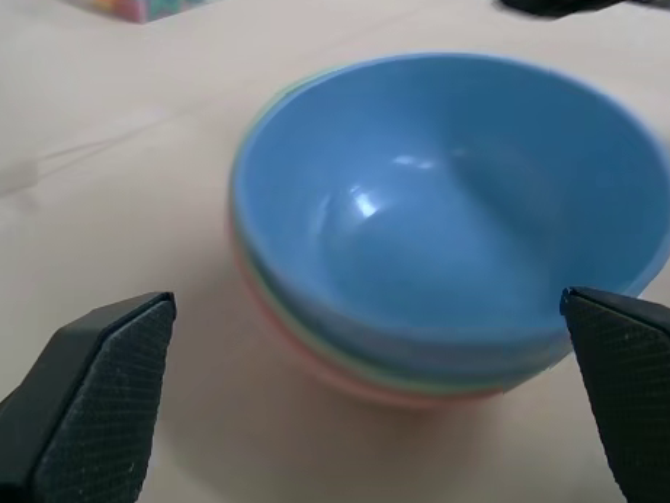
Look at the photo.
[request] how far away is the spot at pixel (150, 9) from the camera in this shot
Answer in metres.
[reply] Roughly 0.552 m from the viewpoint.
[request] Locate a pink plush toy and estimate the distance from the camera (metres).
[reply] I can't spot any pink plush toy.
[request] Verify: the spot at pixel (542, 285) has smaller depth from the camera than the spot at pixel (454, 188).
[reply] yes
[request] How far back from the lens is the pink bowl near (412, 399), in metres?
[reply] Roughly 0.165 m.
